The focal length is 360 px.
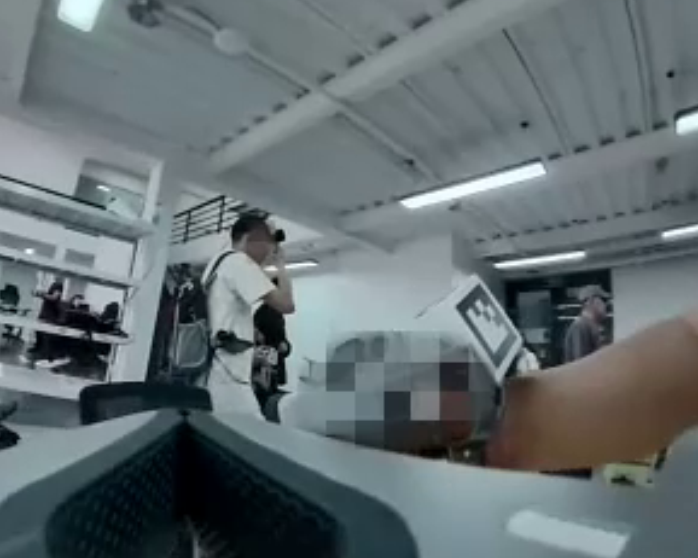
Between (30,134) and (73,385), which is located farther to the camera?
(30,134)

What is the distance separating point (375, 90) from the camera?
2.21 m

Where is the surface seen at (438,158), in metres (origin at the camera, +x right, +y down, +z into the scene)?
(0.856, -1.064, 3.450)

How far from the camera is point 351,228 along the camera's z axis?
4842 mm

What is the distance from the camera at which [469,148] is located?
328.8 centimetres

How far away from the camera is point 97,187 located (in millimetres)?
6794

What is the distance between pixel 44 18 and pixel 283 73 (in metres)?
1.64

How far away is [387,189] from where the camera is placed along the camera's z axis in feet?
13.44

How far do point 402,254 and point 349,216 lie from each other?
1.15 m

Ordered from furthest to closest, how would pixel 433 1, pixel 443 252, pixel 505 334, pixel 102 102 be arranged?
pixel 443 252 → pixel 102 102 → pixel 433 1 → pixel 505 334

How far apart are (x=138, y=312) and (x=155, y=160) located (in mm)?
1391

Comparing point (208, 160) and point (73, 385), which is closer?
point (73, 385)

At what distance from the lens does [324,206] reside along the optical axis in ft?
14.97

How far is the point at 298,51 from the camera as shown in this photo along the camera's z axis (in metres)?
2.05

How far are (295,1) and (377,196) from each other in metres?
2.72

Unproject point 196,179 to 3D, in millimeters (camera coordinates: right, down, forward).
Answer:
(-1374, -934, 3143)

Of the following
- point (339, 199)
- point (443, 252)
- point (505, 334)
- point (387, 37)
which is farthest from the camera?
point (443, 252)

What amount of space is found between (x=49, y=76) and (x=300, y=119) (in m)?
1.98

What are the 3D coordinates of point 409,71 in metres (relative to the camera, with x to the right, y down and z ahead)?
(0.425, -1.170, 2.056)

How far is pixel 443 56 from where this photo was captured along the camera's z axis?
194.0 cm

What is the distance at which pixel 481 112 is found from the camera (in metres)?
2.76

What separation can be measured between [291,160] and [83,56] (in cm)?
210.7
